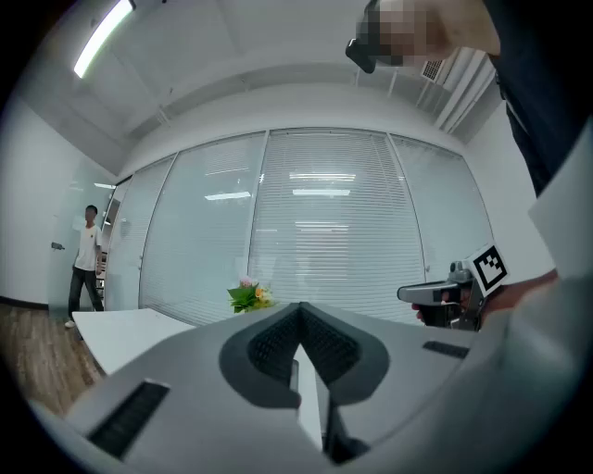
what is distance of the point at [205, 245] to the camera
Use inches.

32.6

Which is farther from the spot the photo was taken from, the flower bouquet or the point at [375, 241]?

point at [375, 241]

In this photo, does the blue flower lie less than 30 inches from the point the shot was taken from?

Not in this picture.

